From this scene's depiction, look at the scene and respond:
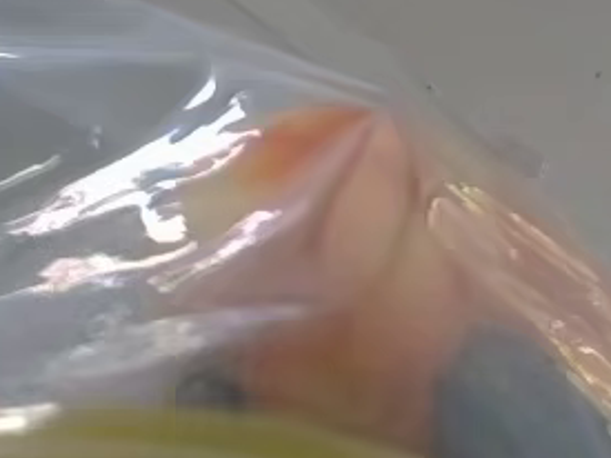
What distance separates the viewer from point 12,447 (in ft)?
0.268

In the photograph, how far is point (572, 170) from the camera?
0.223 m

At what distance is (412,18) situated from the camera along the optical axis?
25.6 centimetres

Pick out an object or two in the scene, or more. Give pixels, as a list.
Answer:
- orange snack [352, 243]

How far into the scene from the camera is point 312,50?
23.0 centimetres

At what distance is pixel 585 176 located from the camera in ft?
0.733

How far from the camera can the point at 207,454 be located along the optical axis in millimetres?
80
